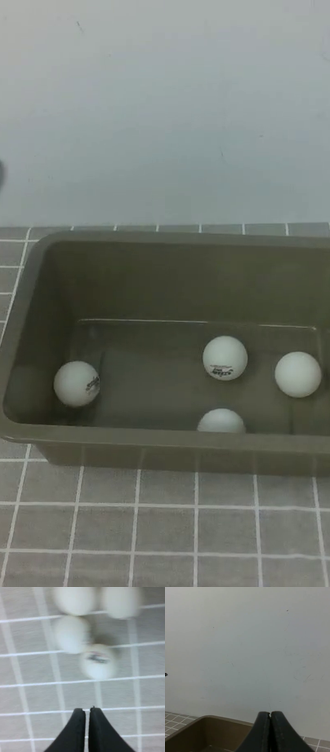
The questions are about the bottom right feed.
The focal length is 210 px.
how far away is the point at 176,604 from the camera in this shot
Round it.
0.76 m.
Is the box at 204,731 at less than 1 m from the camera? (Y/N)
Y.
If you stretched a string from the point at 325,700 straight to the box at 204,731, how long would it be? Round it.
0.38 m.
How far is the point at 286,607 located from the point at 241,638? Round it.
0.17 m.
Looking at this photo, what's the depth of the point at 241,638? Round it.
0.66 m.
